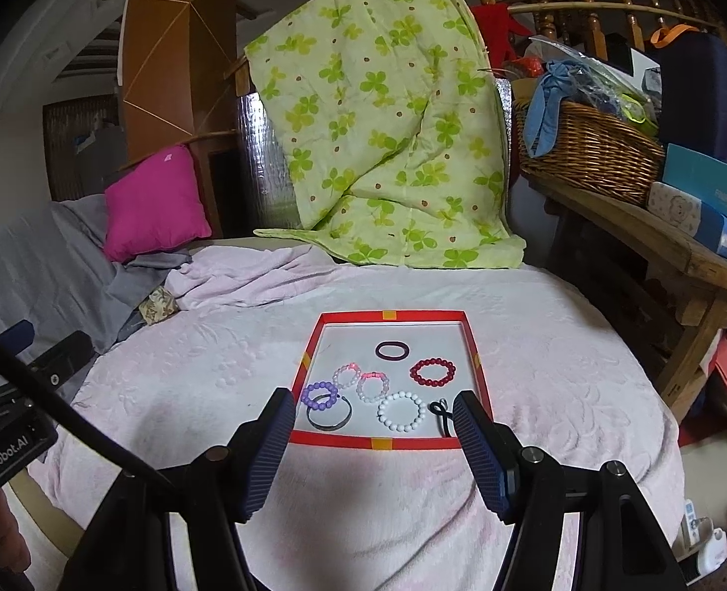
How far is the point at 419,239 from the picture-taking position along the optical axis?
904 millimetres

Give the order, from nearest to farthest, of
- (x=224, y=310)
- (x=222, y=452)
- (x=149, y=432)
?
1. (x=222, y=452)
2. (x=149, y=432)
3. (x=224, y=310)

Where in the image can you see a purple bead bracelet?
[319, 394]

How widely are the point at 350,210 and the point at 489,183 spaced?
47.8cm

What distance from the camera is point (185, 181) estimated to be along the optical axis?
82.8 centimetres

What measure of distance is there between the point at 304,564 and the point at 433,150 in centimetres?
108.4

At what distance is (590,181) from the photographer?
55.6 centimetres

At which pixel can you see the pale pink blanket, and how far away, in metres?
[556,380], 0.412 metres

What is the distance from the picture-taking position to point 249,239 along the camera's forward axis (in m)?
0.930

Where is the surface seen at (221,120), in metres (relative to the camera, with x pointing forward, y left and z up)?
(0.967, 0.557, 0.694)

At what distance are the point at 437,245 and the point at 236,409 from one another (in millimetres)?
700

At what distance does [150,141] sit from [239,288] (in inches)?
30.26

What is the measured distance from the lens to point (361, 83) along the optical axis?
2.723 ft

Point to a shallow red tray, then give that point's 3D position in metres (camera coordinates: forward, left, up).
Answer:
(309,353), at (0.491, 0.088, -0.095)

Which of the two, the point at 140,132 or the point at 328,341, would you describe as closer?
the point at 328,341

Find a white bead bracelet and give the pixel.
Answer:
(401, 411)

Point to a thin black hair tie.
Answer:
[441, 412]

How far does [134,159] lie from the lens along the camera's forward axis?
34.45 inches

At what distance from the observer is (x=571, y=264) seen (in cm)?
103.1

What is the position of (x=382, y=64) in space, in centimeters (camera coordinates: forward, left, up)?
(80.4, -5.7, 77.0)

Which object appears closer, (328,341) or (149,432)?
(149,432)

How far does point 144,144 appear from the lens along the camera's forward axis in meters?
0.848
